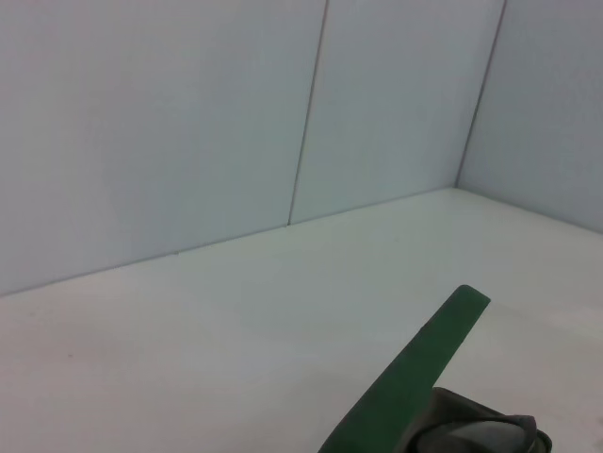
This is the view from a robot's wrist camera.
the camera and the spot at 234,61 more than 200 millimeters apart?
yep
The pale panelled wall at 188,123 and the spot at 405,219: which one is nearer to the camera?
pale panelled wall at 188,123
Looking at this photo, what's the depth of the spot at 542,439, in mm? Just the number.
281
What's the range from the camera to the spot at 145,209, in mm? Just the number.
416
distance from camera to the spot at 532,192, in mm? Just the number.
791
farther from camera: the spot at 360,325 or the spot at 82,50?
spot at 360,325
